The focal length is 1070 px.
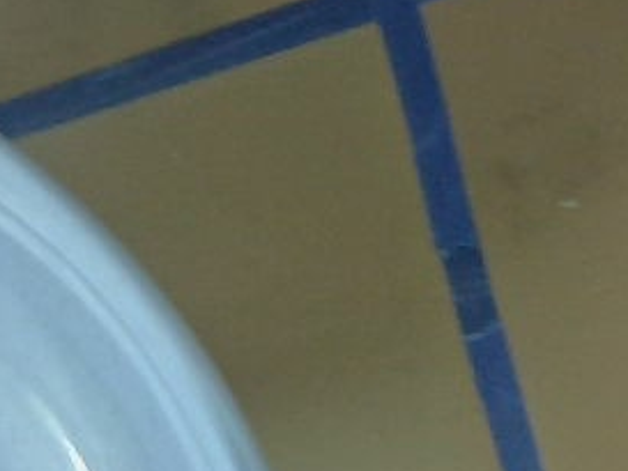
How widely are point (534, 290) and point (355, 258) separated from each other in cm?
4.4

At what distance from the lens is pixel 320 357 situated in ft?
0.900

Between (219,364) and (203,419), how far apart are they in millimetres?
108

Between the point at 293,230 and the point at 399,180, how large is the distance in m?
0.029

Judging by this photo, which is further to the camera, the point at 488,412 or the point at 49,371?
the point at 488,412

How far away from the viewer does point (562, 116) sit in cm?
25.5

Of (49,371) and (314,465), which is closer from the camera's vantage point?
(49,371)

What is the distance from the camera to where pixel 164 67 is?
0.264 metres

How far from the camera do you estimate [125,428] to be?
0.168 m

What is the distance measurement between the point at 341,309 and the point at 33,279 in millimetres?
122

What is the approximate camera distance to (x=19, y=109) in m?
0.271

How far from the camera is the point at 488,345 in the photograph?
0.267 m

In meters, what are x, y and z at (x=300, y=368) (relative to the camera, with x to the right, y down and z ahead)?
(-0.004, 0.035, 0.276)

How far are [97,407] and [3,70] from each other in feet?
0.428

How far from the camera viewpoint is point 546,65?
0.253m

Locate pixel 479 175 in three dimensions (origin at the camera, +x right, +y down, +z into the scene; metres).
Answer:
(0.039, -0.014, 0.260)

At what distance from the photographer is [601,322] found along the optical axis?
0.861 ft

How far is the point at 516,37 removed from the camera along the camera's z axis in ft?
0.829

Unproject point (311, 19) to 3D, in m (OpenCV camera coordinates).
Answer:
(-0.001, -0.050, 0.257)

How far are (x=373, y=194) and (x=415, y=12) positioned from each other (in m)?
0.043
